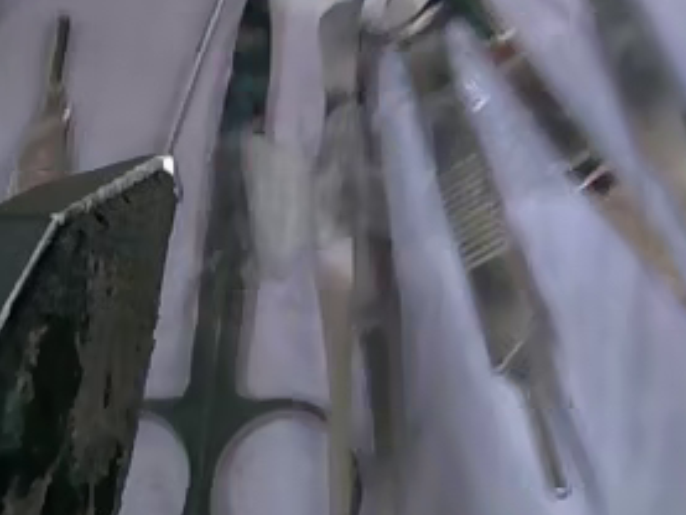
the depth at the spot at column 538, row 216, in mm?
I'd say 169 millimeters.
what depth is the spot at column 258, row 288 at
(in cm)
The spot at column 258, row 288 sits about 16.5 centimeters away.
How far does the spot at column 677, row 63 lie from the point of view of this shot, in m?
The camera is 0.169 meters from the spot at column 677, row 63.
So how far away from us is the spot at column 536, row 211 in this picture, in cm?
Around 16.9 centimeters.
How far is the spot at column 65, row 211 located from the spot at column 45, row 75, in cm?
My estimate is 13.1 centimeters.
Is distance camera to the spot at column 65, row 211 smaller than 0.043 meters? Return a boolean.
false
